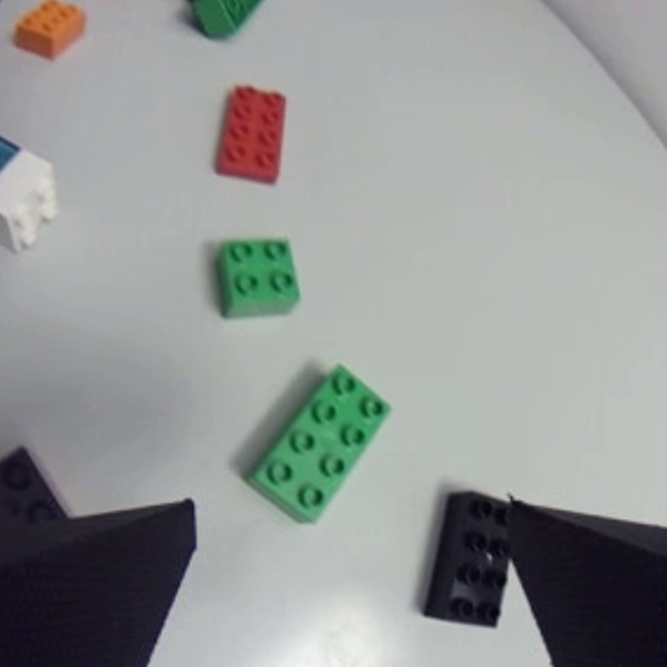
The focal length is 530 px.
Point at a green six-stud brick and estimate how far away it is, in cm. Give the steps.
Pixel: (321, 441)
Edges: (277, 504), (367, 387)
Span in the image = √((367 - 277)² + (504 - 387)²) = 148 px
True span ≈ 6.4 cm
Distance from the camera = focal length · true span / span in the image = 530 · 6.4 / 148 = 22.9 cm
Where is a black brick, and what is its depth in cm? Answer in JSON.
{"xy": [466, 558], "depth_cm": 23.2}
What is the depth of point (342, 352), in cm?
25.6
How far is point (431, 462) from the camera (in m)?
0.260
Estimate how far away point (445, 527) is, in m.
0.248
